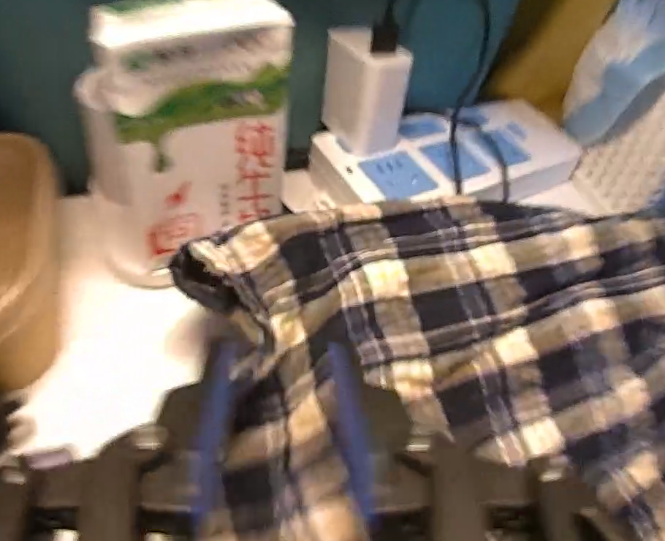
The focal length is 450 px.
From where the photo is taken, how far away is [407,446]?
0.277ft

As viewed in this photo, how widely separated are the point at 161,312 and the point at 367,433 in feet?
0.44

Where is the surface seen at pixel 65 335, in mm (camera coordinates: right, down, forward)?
(-119, 31, 173)

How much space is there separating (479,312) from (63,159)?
0.735 feet

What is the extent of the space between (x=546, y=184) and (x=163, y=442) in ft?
0.95

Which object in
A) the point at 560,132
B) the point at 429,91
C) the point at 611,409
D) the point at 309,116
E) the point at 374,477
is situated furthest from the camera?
the point at 560,132

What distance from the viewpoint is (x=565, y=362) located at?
0.17 metres

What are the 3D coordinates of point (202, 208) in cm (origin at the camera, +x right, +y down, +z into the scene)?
(-5.5, -2.6, 18.2)

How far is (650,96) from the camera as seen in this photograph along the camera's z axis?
0.643 ft

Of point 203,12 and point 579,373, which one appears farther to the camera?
point 579,373

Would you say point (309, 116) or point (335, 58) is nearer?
point (335, 58)

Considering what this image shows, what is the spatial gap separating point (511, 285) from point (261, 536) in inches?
5.51

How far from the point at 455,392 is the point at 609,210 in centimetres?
18.3

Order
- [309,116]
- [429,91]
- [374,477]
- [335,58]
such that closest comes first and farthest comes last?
[374,477]
[335,58]
[309,116]
[429,91]

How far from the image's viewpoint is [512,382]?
6.70 inches

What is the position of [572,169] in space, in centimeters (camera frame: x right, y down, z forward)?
(17.1, -6.7, 27.7)

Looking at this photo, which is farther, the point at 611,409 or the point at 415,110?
the point at 415,110

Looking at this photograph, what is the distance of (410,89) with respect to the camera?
24.8 cm

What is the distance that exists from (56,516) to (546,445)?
0.17 metres

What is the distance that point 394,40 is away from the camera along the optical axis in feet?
0.65

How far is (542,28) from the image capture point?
23.0cm

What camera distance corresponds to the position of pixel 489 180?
0.825 ft

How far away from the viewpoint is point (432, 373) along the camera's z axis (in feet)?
0.56
